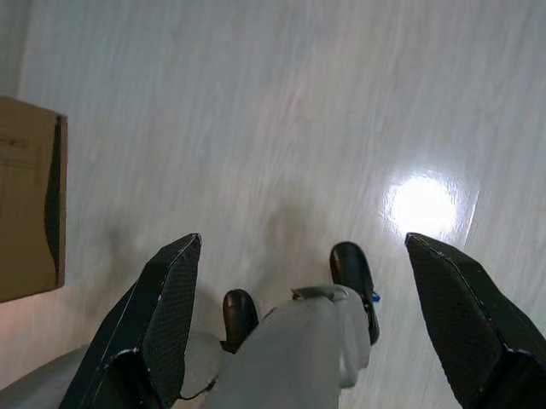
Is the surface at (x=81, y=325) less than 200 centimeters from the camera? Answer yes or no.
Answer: Yes
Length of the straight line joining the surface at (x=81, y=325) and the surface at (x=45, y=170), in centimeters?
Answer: Looks like 37.5 centimeters.
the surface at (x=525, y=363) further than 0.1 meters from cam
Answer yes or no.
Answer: No
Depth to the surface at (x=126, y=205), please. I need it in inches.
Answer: It's about 31.2 inches away.
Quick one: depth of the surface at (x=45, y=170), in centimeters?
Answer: 76.9 centimeters, roughly.
